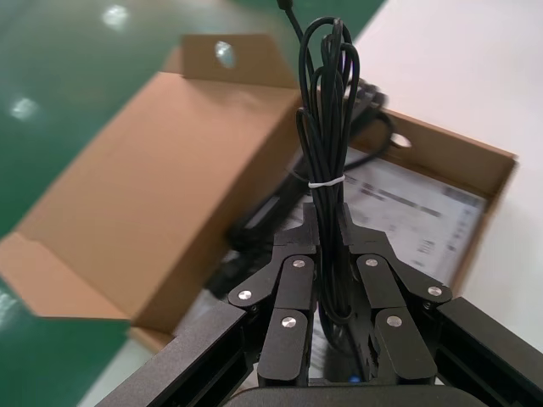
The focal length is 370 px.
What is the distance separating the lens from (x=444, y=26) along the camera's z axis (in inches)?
16.04

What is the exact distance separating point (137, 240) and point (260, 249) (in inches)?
3.92

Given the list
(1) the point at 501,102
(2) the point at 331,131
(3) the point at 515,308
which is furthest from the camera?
(1) the point at 501,102

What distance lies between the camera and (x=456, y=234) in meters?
0.287

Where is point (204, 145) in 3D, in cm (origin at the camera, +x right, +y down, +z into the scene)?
(-5.9, -5.2, 34.0)

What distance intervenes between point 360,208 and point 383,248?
0.198 m

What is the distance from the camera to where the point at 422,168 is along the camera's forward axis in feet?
1.031

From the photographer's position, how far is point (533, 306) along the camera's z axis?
25.0 cm

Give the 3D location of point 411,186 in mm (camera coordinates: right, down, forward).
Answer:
(123, -15, 317)

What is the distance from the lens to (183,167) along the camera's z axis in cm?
33.4

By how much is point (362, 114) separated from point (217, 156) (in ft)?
0.418

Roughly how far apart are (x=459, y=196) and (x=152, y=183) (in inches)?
10.57

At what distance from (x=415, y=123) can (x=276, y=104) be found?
12.2 cm

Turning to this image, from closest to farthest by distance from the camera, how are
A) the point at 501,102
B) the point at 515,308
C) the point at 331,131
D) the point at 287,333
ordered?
the point at 287,333 → the point at 331,131 → the point at 515,308 → the point at 501,102

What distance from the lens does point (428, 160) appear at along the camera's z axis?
302mm

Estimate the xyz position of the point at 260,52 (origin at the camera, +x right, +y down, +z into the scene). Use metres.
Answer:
(-0.009, -0.132, 0.325)

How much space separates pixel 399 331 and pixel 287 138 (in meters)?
0.265

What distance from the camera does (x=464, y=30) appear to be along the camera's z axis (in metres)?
0.396

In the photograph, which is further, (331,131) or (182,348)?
(331,131)

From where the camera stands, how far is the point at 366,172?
0.336m

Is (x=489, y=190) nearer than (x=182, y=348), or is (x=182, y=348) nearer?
(x=182, y=348)

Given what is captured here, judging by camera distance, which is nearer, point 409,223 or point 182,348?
point 182,348

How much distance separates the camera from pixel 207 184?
310 millimetres
